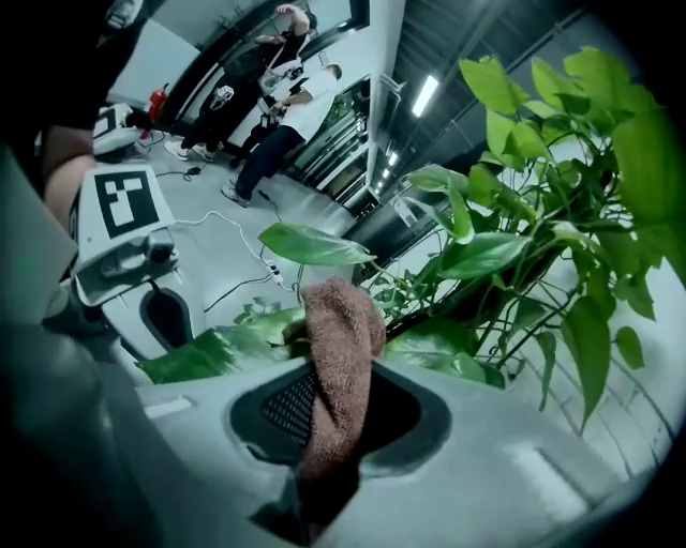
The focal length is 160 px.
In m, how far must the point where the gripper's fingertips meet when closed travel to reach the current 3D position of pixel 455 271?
0.145

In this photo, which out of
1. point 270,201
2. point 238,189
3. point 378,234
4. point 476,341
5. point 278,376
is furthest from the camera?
point 378,234

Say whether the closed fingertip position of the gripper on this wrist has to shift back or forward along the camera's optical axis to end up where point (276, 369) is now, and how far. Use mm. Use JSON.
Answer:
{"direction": "back", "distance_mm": 32}

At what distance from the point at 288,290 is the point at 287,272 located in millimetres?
186

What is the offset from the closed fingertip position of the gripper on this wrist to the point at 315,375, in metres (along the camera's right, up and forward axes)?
(-0.009, -0.002, -0.027)

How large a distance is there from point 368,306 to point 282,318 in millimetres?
91

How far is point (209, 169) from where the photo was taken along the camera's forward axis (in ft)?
3.647

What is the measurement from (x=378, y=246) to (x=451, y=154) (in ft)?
7.968

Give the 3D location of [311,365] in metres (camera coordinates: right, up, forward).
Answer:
(-0.018, -0.050, 0.082)

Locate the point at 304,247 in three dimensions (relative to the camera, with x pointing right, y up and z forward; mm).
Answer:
(-54, 37, 212)

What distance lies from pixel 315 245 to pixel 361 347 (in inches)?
6.54

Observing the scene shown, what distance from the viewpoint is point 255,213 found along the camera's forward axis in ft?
4.386

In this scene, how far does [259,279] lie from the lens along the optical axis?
0.909 meters

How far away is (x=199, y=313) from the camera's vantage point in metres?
0.510

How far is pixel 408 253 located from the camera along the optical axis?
1.575 meters

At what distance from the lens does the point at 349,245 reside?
0.240 meters

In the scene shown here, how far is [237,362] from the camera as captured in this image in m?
0.094

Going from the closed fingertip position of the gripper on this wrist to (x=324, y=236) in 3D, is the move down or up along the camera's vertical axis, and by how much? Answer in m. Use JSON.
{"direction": "up", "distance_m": 0.113}

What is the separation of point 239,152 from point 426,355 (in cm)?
257.1

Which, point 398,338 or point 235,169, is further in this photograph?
point 235,169

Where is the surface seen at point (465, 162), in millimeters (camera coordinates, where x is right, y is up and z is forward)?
(2286, 2141, 2266)

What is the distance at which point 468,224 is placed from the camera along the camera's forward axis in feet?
0.497

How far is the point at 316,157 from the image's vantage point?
3.284 m

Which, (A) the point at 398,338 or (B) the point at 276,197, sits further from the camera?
(B) the point at 276,197

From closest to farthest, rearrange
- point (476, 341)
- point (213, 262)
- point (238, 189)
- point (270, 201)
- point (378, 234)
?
point (476, 341) → point (213, 262) → point (238, 189) → point (270, 201) → point (378, 234)

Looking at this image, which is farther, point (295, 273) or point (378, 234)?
point (378, 234)
